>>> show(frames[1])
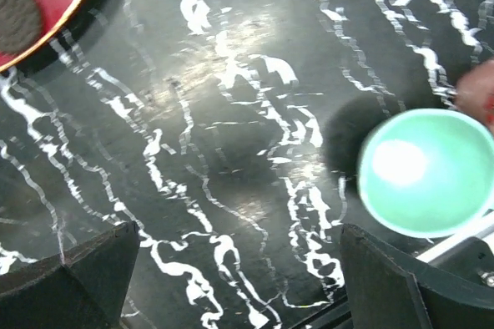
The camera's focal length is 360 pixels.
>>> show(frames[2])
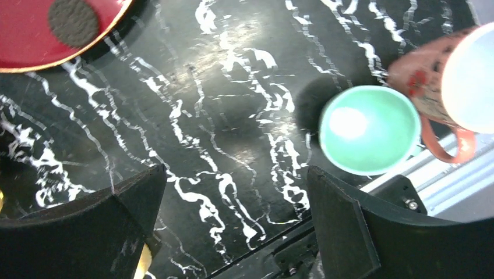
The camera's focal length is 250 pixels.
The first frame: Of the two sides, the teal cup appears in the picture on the right.
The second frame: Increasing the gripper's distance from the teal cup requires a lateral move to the left.
